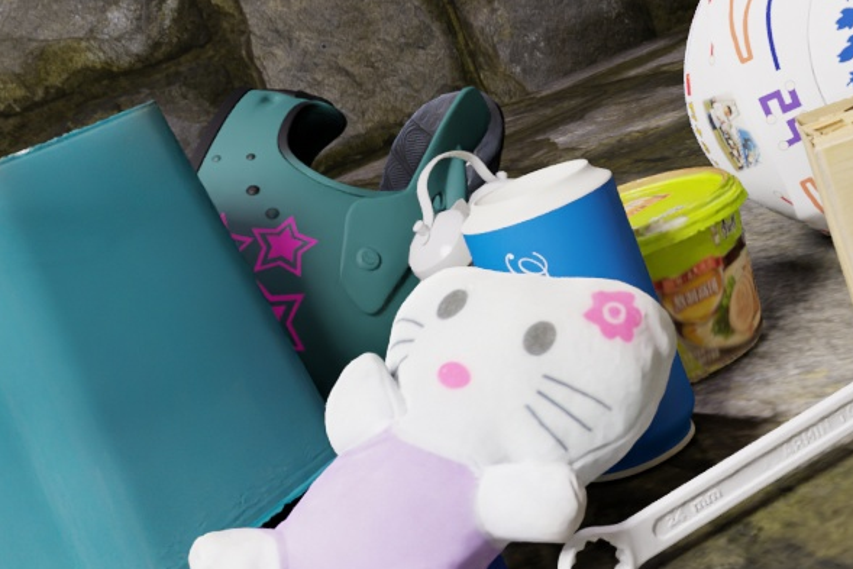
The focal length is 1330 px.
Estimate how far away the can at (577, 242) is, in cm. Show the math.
Endpoints: (523, 175), (638, 474)
True size ≈ 15.9 cm
Size in the image = √((638 − 523)² + (474 − 175)²) = 320 px
Depth = focal length × true size / size in the image = 1330 × 15.9 / 320 = 66.1 cm
